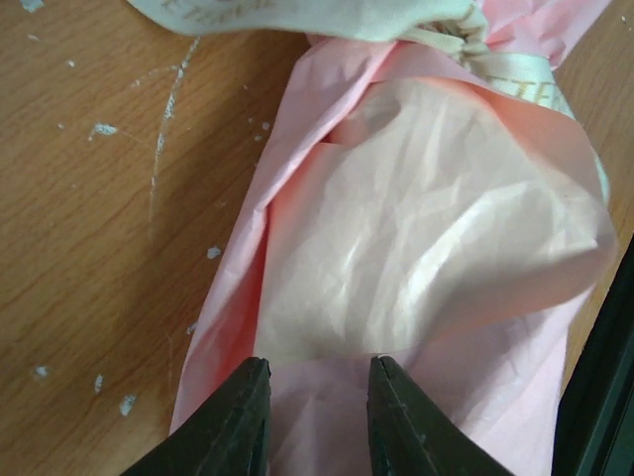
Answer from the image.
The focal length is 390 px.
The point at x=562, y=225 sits 0.107m from the camera.
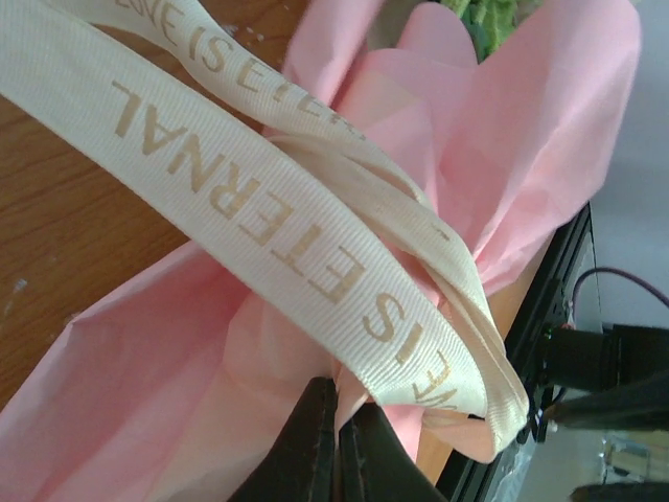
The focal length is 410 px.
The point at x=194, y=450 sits 0.129m from the camera.
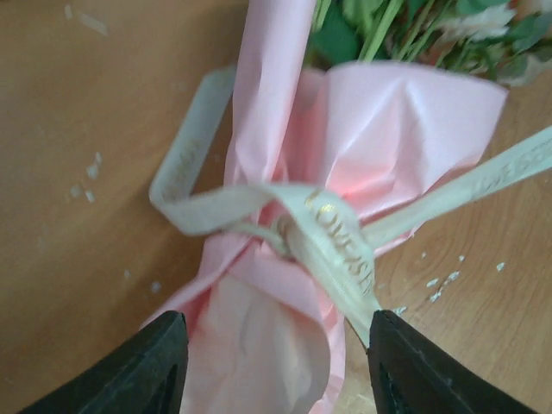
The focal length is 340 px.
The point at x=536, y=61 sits 0.281m from the camera.
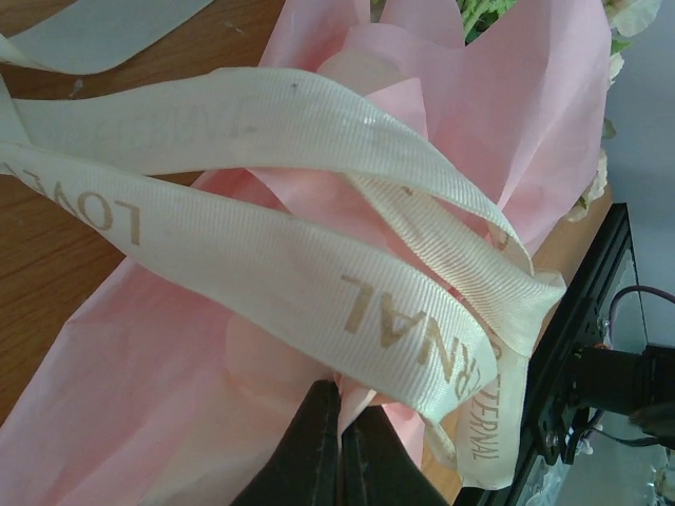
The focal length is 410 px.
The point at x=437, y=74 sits 0.135m from the camera.
